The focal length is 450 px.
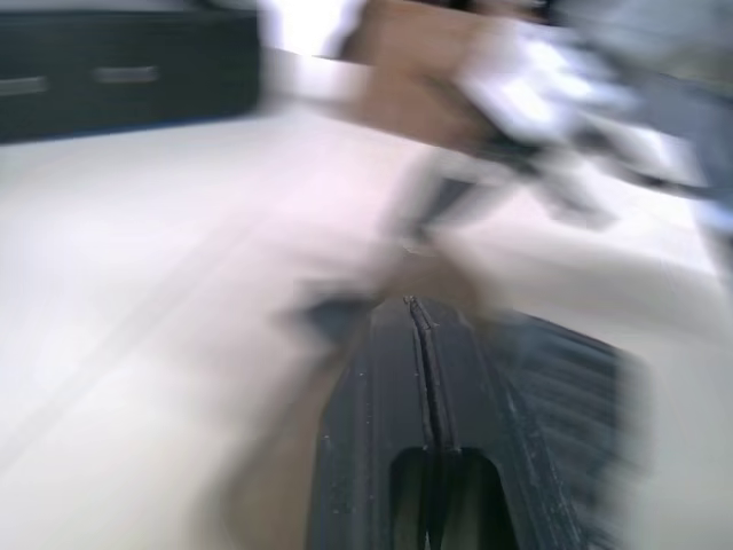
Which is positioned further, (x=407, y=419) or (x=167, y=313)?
(x=167, y=313)

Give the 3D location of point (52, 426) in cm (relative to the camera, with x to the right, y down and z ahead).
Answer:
(-15.4, 7.3, 21.8)

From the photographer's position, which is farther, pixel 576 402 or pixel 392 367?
pixel 576 402

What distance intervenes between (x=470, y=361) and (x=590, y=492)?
189 millimetres

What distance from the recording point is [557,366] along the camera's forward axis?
0.858 ft

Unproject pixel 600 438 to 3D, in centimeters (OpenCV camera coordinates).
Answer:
(12.0, 8.3, 23.0)

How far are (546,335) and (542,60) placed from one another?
6.48 inches

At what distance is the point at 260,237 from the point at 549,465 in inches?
12.05

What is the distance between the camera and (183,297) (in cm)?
28.9

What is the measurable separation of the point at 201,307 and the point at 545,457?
26.0cm

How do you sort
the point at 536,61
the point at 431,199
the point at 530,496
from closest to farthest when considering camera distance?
1. the point at 530,496
2. the point at 536,61
3. the point at 431,199

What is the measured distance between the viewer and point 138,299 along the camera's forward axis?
0.285m

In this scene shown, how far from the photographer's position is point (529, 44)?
0.569 feet

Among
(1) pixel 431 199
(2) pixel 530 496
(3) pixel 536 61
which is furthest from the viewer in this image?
(1) pixel 431 199

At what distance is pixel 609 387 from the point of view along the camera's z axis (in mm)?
258

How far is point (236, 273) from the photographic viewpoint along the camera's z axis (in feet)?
1.015

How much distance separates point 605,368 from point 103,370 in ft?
0.939

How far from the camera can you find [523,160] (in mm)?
212

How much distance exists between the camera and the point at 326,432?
6.0 centimetres

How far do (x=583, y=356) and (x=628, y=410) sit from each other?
0.037m

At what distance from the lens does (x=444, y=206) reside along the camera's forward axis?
0.241 metres

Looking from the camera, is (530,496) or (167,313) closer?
(530,496)

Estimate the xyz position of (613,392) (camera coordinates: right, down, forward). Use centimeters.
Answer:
(14.1, 6.6, 25.8)
